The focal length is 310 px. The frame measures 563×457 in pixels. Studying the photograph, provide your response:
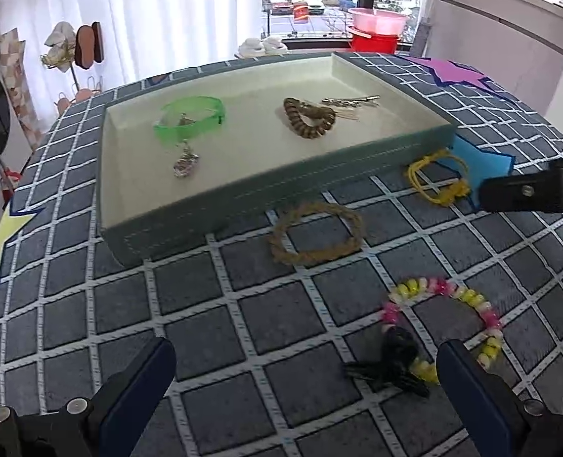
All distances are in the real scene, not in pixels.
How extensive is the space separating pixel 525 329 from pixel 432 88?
1.162 feet

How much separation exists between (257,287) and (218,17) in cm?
180.8

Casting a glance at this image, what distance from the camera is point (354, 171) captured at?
0.218m

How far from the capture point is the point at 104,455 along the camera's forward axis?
0.052 m

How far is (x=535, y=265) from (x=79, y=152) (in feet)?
1.416

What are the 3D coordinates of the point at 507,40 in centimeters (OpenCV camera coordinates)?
(119.8, -107.3, 113.7)

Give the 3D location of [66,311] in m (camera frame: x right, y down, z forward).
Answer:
(-0.137, 0.049, 0.157)

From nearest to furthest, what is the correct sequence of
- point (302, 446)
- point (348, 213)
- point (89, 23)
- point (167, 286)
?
1. point (302, 446)
2. point (167, 286)
3. point (348, 213)
4. point (89, 23)

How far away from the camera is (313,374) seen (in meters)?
0.135

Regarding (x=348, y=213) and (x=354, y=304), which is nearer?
(x=354, y=304)

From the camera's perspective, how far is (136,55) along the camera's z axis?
1.455m

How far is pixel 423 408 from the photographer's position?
11.9 cm

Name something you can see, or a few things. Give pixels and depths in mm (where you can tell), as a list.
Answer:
- brown braided bracelet (317,233)
- grey checked cloth (226,324): 154 mm

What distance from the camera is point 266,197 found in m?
0.197

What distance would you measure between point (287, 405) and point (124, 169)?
227 millimetres

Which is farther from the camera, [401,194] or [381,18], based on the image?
[381,18]

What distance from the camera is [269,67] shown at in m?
0.339

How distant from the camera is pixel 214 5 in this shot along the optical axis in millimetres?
1384
